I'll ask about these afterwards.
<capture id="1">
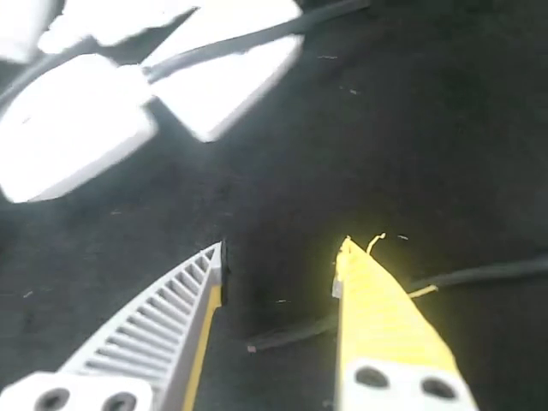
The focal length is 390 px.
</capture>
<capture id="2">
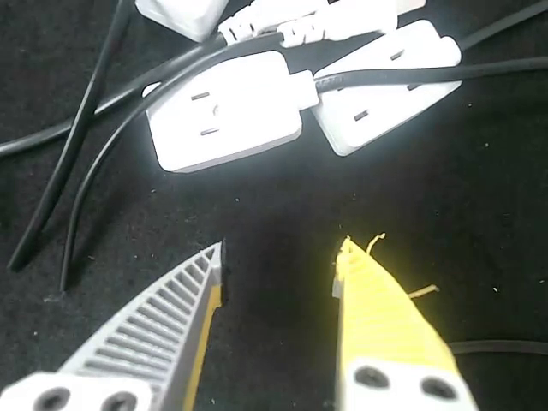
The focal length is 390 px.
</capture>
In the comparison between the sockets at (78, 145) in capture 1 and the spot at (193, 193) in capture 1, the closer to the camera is the sockets at (78, 145) in capture 1.
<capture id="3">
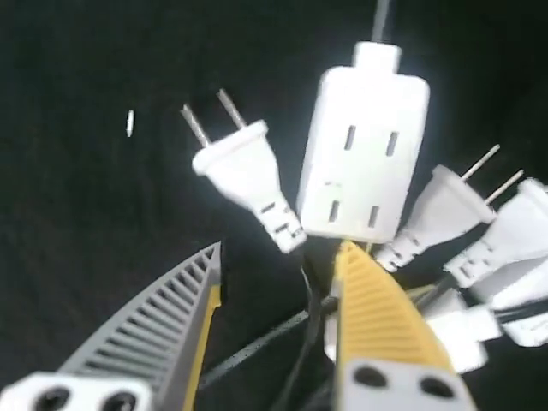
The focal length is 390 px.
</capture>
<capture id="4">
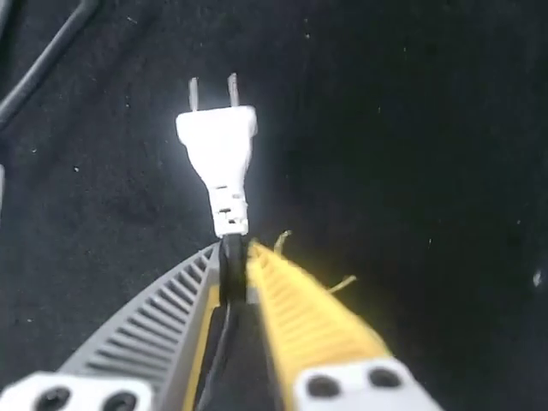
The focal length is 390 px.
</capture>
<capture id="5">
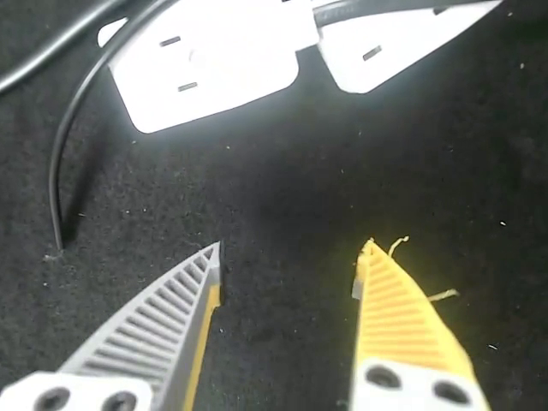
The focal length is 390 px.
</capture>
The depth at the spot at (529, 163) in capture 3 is 12.3 cm.
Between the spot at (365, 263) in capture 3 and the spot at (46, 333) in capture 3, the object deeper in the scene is the spot at (46, 333) in capture 3.
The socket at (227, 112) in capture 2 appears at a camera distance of 13.1 cm.
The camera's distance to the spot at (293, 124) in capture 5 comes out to 13.6 cm.
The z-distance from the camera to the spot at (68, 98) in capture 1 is 12.5 cm.
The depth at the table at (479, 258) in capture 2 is 15.5 cm.
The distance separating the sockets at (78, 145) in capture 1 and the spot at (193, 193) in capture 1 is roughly 4.3 cm.
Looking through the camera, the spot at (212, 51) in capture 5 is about 10.5 cm away.
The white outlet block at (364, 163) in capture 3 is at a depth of 10.9 cm.
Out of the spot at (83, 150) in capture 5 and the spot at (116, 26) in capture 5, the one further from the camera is the spot at (83, 150) in capture 5.
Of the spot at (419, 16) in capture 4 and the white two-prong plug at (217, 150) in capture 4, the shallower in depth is the white two-prong plug at (217, 150) in capture 4.
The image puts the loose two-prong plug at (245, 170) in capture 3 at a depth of 11.3 cm.
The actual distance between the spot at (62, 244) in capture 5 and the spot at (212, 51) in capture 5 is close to 9.5 cm.
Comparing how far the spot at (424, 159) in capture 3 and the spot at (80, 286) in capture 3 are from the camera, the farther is the spot at (80, 286) in capture 3.
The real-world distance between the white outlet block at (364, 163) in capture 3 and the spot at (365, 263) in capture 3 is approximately 3.0 cm.
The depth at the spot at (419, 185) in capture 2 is 15.6 cm.
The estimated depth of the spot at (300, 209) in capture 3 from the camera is 11.7 cm.
